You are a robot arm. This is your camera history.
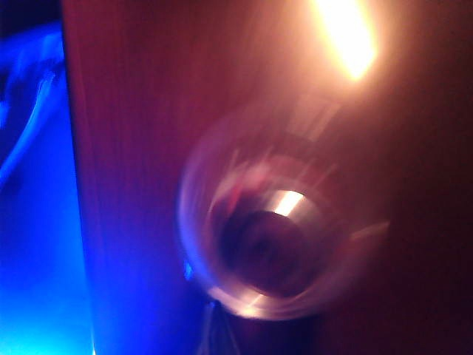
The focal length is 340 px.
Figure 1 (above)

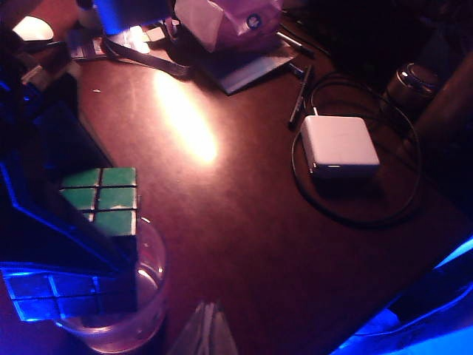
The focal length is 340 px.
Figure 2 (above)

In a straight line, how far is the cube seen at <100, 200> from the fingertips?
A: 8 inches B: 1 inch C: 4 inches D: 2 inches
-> C
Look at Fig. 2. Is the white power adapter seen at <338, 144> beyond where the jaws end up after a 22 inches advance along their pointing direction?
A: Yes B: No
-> B
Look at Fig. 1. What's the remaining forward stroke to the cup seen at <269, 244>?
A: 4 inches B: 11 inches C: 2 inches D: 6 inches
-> A
